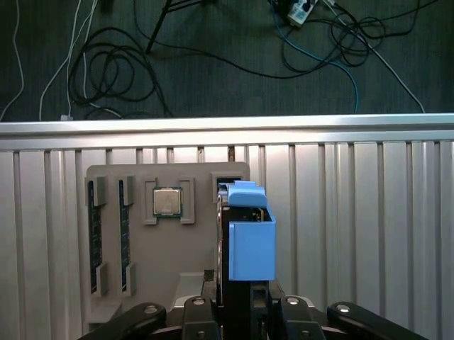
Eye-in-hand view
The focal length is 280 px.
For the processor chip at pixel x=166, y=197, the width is 3.4 cm.
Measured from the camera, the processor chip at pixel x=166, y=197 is 34.5 cm away.
